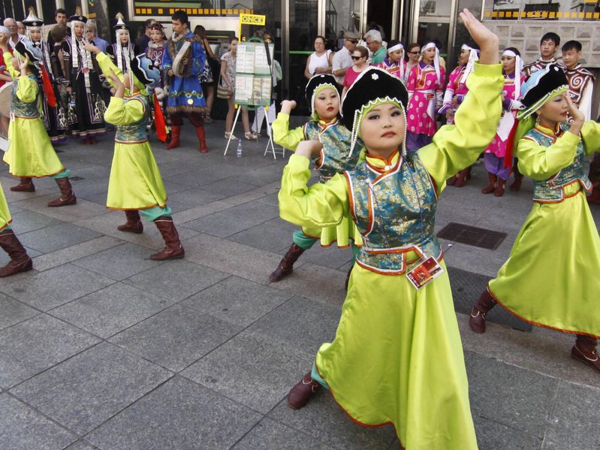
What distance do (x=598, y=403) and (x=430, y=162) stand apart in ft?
6.05

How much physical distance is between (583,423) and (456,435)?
3.45ft

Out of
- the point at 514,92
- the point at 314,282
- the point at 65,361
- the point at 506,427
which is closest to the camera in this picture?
the point at 506,427

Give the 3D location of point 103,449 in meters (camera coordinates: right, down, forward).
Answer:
(-0.98, 1.12, 2.79)

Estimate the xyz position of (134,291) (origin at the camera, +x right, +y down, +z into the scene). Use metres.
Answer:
(-1.36, 0.54, 4.55)

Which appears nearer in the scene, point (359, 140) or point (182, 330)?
point (359, 140)

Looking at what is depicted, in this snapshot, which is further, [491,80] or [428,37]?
[428,37]

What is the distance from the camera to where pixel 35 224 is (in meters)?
6.20

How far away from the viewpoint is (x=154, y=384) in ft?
10.9

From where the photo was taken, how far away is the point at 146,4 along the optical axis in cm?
1299

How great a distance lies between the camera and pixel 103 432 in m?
2.91

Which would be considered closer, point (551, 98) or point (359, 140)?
point (359, 140)

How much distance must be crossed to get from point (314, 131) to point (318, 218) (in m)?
2.20

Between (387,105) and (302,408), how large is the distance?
1.76 metres

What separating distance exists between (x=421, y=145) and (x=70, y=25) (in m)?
6.12

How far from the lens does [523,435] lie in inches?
113

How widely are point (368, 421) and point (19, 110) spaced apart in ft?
19.1

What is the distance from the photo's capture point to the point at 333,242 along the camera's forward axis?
4981 mm

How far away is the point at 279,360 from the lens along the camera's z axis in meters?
3.58

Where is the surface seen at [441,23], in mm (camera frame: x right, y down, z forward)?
(2968, -4229, 11413)

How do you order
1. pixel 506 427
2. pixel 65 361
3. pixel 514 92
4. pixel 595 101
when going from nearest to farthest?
pixel 506 427 → pixel 65 361 → pixel 514 92 → pixel 595 101

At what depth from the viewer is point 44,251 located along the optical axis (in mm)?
5394

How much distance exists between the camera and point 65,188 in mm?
6868
